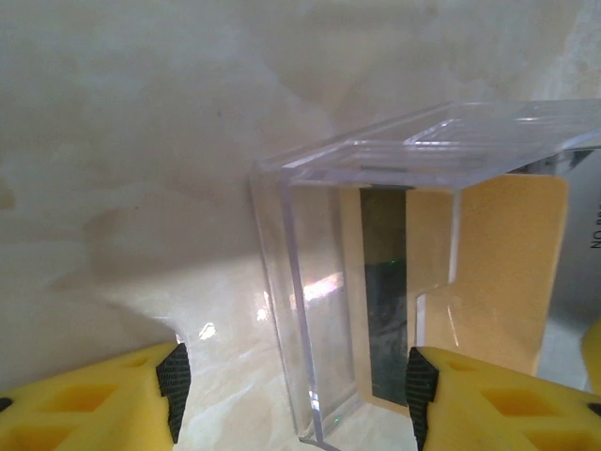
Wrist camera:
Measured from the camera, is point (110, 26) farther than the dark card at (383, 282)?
no

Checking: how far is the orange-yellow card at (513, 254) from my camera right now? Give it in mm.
Maybe 91 millimeters.

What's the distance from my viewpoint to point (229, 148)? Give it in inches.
Its depth is about 3.5 inches.

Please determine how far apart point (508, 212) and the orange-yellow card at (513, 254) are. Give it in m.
I get 0.011 meters.

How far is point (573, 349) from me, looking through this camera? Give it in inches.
Roughly 4.4 inches from the viewpoint.

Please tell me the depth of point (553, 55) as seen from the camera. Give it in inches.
Depth: 7.7 inches.

